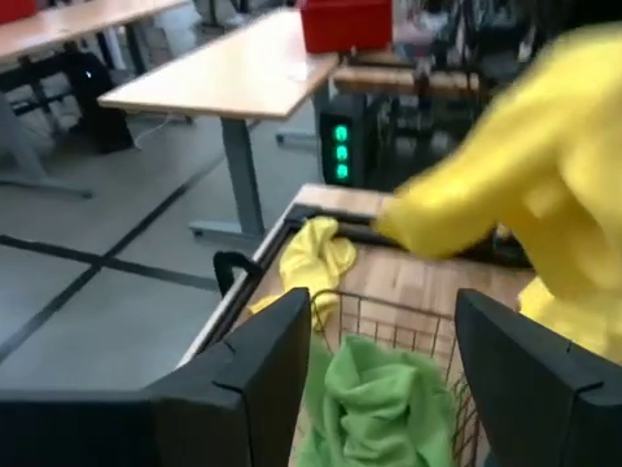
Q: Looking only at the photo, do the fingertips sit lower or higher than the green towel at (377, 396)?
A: Higher.
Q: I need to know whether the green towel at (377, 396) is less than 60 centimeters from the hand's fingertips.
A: Yes.
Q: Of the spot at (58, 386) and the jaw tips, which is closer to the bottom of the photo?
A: The spot at (58, 386).
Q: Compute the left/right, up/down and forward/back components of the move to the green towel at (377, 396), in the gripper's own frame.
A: Right: 1.8 centimeters, then down: 25.9 centimeters, then forward: 26.9 centimeters.
